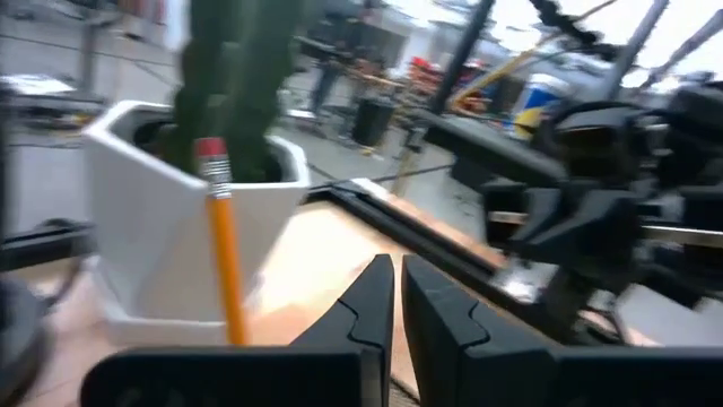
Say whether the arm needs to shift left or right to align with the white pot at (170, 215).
left
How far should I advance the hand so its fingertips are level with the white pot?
approx. 0.098 m
